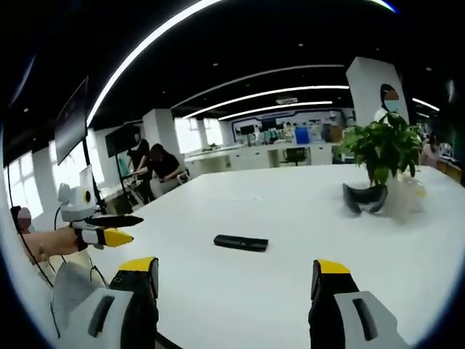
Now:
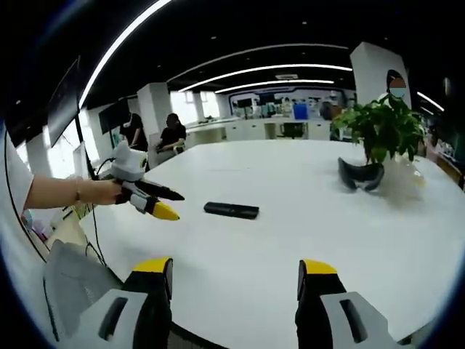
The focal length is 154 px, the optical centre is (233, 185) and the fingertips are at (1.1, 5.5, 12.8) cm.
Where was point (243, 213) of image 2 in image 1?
[252, 246]
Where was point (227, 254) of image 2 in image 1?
[238, 287]
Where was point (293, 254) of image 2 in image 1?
[302, 283]
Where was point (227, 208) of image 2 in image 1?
[236, 241]
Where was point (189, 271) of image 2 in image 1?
[199, 303]
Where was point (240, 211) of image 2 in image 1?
[250, 244]
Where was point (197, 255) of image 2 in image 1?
[207, 288]
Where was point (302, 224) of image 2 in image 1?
[310, 253]
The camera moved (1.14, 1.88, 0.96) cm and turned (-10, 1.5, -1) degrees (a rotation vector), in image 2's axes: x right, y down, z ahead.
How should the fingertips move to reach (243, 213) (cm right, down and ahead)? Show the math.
In image 1: (252, 246)
Lens distortion: small
With the camera's turn undone = (252, 246) rotated by (10, -1.5, 1) degrees = (246, 217)
Disparity in y = 217 - 213 = 4 px, too small to triangulate
Depth ≈ 36.9 cm
Right of the camera = (x - centre x) × depth / focal length = (243 - 233) × 36.9 / 154 = 2.4 cm
Down from the camera = (y - centre y) × depth / focal length = (213 - 185) × 36.9 / 154 = 6.7 cm
Offset = (right, down, depth) - fingertips = (2.4, 6.7, 36.9) - (1.1, 5.5, 12.8) = (1.3, 1.2, 24.1) cm
If I closed now, would that point be between the fingertips? no
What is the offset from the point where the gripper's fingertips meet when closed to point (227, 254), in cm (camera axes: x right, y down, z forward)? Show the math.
In image 1: (238, 287)
Lens distortion: too large to triangulate
Depth ≈ 28.0 cm
Right of the camera ≈ -1.1 cm
Down from the camera ≈ 13.5 cm
Offset = (right, down, depth) - fingertips = (-1.1, 13.5, 28.0) - (1.1, 5.5, 12.8) = (-2.2, 8.0, 15.2) cm
If I closed now, would that point be between the fingertips? no
